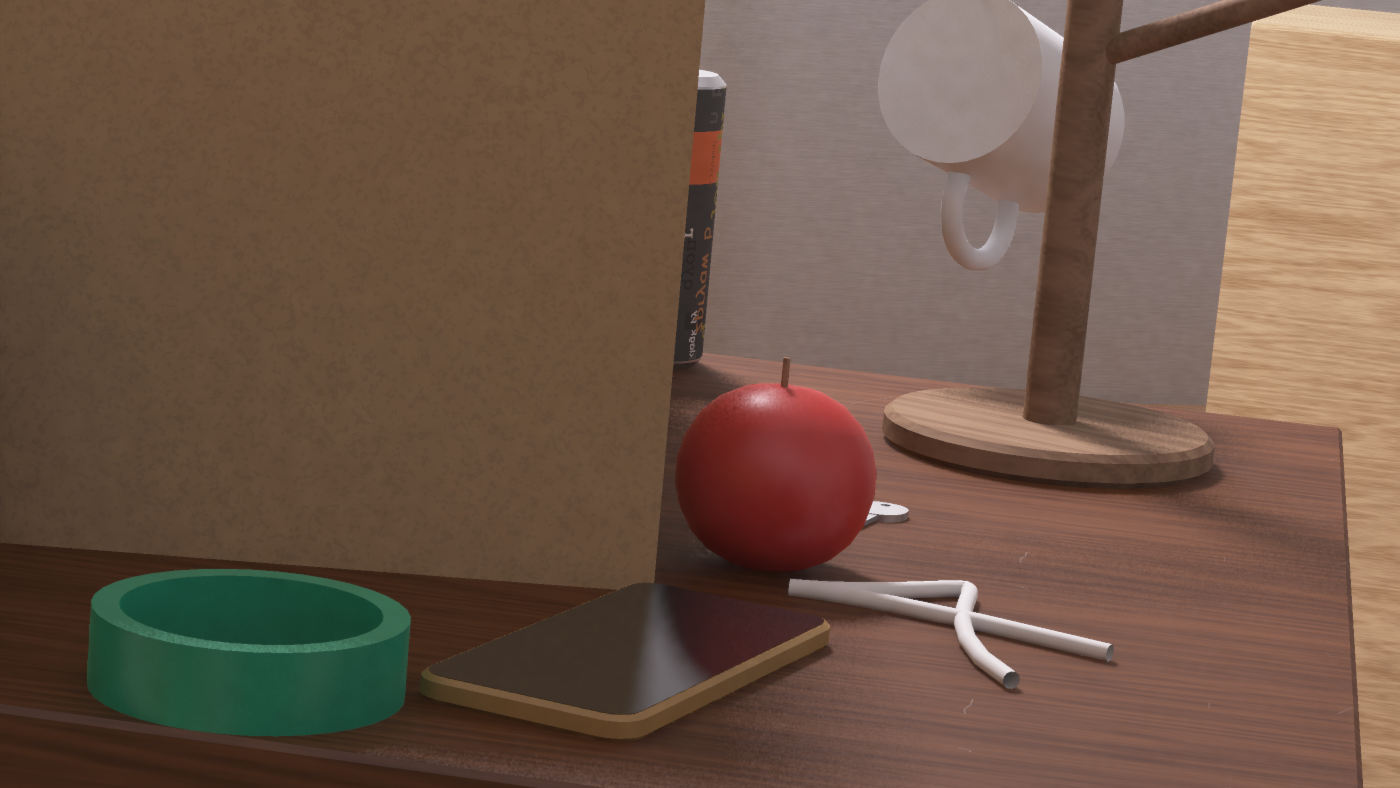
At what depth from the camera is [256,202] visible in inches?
43.66

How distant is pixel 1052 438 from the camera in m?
1.392

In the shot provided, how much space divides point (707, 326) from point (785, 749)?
376.5 cm

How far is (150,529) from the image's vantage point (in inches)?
44.43

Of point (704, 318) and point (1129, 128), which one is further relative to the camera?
point (1129, 128)

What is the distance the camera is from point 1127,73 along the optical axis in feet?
15.989

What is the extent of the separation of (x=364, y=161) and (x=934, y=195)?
373.4 centimetres

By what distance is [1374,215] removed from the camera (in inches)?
118.93

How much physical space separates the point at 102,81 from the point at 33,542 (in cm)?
15.6

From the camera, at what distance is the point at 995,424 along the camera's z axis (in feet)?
4.629

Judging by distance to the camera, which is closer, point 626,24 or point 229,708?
point 229,708

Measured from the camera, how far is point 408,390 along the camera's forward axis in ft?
3.684

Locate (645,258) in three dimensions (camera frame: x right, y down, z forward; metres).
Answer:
(-0.018, -0.045, 1.117)

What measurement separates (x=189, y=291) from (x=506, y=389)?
4.28 inches

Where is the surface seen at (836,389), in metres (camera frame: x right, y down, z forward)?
(0.062, -0.002, 1.534)

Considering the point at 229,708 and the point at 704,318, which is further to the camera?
the point at 704,318

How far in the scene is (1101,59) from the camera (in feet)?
4.568
